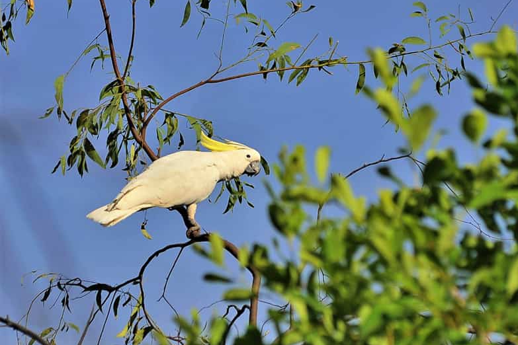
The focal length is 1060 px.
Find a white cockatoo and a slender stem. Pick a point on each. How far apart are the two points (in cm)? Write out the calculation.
White cockatoo: pixel (181, 181), depth ≈ 268.0 cm
Slender stem: pixel (118, 71), depth ≈ 267.8 cm
Offset in the image plane ≈ 32.0 cm
Depth offset = 268.0 - 267.8 = 0.2 cm
Distance = √(offset in the image plane² + depth offset²) = √(32.0² + 0.2²) = 32.0 cm
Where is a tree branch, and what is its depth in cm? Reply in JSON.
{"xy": [293, 67], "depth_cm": 266.9}
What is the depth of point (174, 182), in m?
2.65
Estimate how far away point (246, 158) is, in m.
2.86
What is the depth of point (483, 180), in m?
1.43
